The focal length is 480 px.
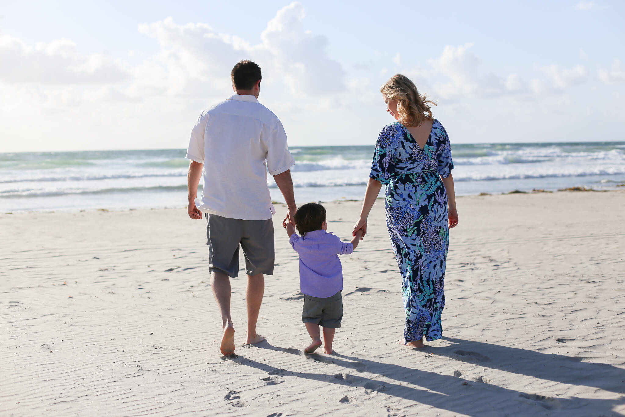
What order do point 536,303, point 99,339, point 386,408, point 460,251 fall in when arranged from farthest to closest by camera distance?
point 460,251
point 536,303
point 99,339
point 386,408

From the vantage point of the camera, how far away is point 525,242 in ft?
23.8

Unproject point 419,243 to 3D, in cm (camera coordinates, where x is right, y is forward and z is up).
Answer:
(72, 324, -24)

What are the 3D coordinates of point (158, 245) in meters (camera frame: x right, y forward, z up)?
(-2.44, 7.57, -0.59)

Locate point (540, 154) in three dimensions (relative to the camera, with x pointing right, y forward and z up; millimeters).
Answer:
(18891, 39750, 4505)

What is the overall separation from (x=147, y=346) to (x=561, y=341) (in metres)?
3.00

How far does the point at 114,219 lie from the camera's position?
10.2 meters

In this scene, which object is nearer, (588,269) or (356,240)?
(356,240)

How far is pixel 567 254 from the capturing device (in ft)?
21.0

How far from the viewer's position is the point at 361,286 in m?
5.12

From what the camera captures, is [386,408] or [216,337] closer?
[386,408]

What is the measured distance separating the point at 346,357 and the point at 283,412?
0.84m

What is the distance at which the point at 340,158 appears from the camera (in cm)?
3500

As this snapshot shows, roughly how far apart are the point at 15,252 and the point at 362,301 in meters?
5.29

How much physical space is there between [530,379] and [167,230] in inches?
290

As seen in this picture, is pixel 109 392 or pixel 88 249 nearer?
pixel 109 392

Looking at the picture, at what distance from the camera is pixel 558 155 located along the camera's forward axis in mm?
38281

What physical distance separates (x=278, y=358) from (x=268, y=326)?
0.74 m

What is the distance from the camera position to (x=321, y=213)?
3088 mm

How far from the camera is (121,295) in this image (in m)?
4.90

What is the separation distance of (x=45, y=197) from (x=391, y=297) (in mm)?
14806

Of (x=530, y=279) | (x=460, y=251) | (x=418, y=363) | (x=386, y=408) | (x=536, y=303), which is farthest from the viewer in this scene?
(x=460, y=251)

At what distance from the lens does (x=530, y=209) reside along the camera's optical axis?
11414 mm
